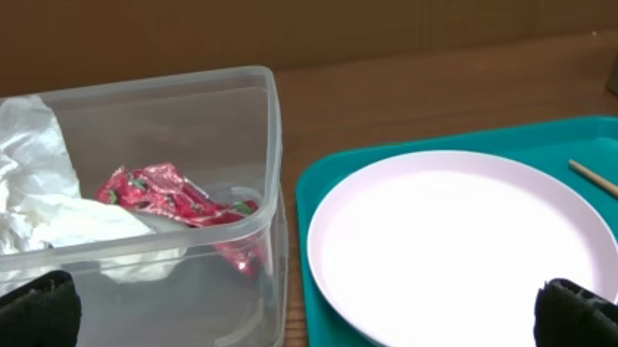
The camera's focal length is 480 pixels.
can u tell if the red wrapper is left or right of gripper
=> left
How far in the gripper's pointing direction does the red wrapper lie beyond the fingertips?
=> approximately 22.8 centimeters
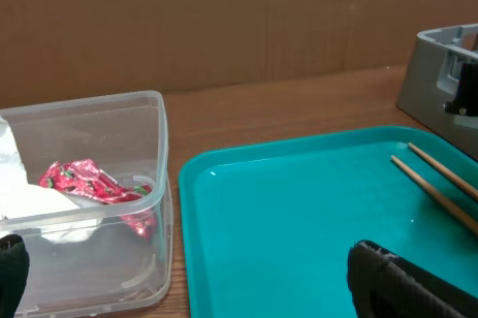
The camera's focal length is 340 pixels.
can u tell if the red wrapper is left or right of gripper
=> left
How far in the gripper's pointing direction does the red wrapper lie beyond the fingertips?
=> approximately 22.3 centimeters
